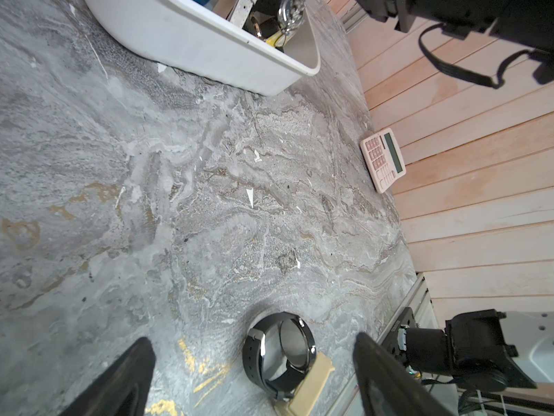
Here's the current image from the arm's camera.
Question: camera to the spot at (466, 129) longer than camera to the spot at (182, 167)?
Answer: Yes

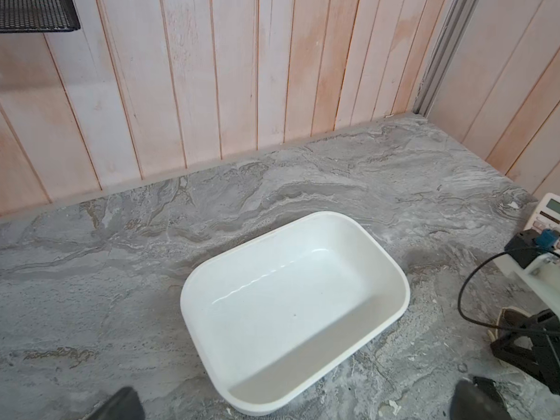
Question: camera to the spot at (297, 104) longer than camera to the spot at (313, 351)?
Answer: Yes

